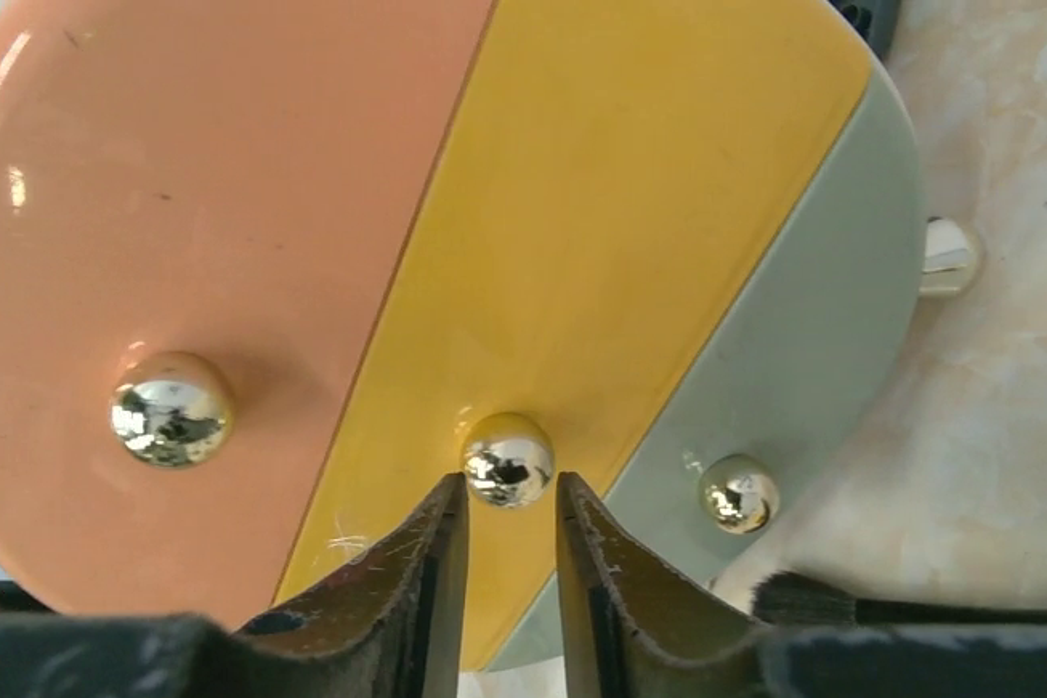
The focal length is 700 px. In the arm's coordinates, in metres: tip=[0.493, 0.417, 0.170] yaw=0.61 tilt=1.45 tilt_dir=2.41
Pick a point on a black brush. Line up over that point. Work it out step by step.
Black brush: at (797, 600)
Going straight down, the gripper lands at: (916, 556)
Gap right in the image ≈ -0.035 m
Gap up in the image ≈ -0.011 m
Image right, in the arm's axes = (cos(yaw), sin(yaw)) = (cos(0.61), sin(0.61)) = (0.820, 0.573)
Image up, in the arm's axes = (-sin(yaw), cos(yaw)) = (-0.573, 0.820)
Move = gap right * image right + gap up * image up = -0.035 * (0.820, 0.573) + (-0.011) * (-0.573, 0.820) = (-0.022, -0.029) m
New position = tip + move = (0.493, 0.417) + (-0.022, -0.029) = (0.471, 0.388) m
Distance to move = sqrt((-0.022)^2 + (-0.029)^2) = 0.036 m
Lined up already (within 0.02 m)? 0.036 >= 0.02, so no
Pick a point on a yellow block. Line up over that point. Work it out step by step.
Yellow block: at (656, 111)
Going straight down, the gripper lands at: (916, 556)
Gap right in the image ≈ 0.056 m (measured parallel to the ground, though from here the point appears left of the landing spot)
Gap up in the image ≈ 0.057 m
Image right, in the arm's axes = (cos(yaw), sin(yaw)) = (cos(0.61), sin(0.61)) = (0.820, 0.573)
Image up, in the arm's axes = (-sin(yaw), cos(yaw)) = (-0.573, 0.820)
Move = gap right * image right + gap up * image up = 0.056 * (0.820, 0.573) + 0.057 * (-0.573, 0.820) = (0.013, 0.079) m
New position = tip + move = (0.493, 0.417) + (0.013, 0.079) = (0.506, 0.496) m
Distance to move = sqrt(0.013^2 + 0.079^2) = 0.080 m
Lined up already (within 0.02 m)? 0.080 >= 0.02, so no
